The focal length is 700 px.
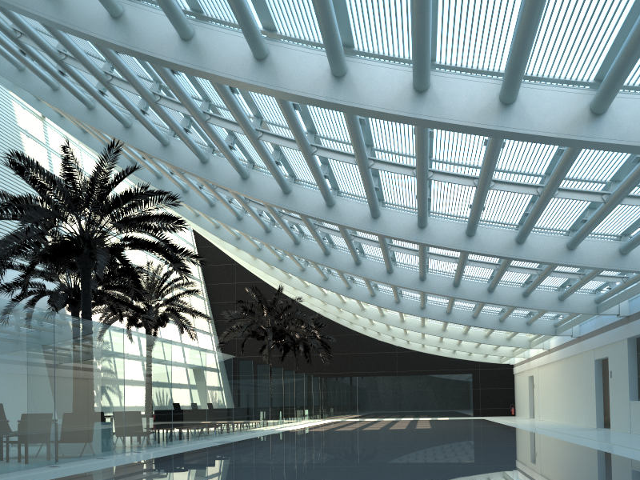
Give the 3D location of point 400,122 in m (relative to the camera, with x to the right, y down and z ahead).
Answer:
(0.92, -1.32, 8.50)

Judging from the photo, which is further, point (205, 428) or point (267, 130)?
point (205, 428)

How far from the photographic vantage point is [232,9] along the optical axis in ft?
25.3

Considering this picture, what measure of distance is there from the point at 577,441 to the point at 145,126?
11.9 metres

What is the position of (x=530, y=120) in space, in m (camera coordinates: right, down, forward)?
(2.30, -1.26, 8.08)

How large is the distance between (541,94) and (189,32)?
4.08 m

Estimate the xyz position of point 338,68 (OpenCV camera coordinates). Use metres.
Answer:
(0.21, -1.86, 8.32)

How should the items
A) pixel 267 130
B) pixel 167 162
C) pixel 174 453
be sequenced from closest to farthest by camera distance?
pixel 267 130 < pixel 174 453 < pixel 167 162

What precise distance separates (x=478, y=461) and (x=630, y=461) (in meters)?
2.35

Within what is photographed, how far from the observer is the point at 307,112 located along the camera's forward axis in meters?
11.1

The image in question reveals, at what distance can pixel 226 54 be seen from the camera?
28.9 ft

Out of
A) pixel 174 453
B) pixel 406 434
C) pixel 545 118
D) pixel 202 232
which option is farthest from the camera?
pixel 202 232

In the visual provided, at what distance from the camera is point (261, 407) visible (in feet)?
86.9

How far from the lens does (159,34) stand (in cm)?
899

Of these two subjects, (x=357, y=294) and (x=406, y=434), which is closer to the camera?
(x=406, y=434)

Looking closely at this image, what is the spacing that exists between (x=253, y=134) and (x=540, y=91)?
16.6 feet

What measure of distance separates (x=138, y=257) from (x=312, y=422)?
488 inches

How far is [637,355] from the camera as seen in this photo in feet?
67.4

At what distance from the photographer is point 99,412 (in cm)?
1320

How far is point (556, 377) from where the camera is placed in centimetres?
2946

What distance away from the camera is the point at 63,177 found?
1649 cm

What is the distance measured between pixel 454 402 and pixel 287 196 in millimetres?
30255

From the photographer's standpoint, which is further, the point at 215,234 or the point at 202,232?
the point at 202,232
